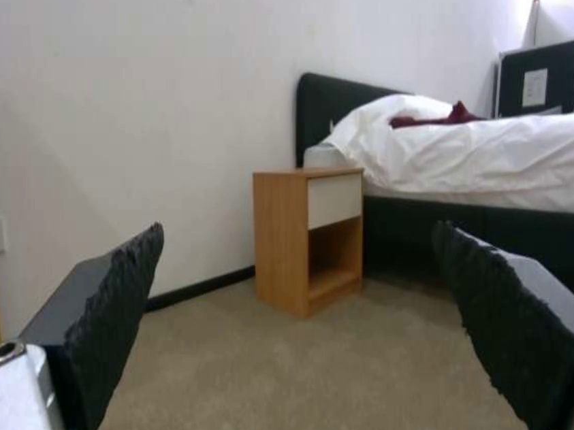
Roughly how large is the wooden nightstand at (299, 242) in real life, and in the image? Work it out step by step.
Actual size ≈ 47.9 cm
Edges: (255, 244), (361, 241)
Apparent size = √((361 - 255)² + (244 - 241)²) = 106 px
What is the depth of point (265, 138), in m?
1.728
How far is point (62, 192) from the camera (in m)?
1.153
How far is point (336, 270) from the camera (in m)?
1.552
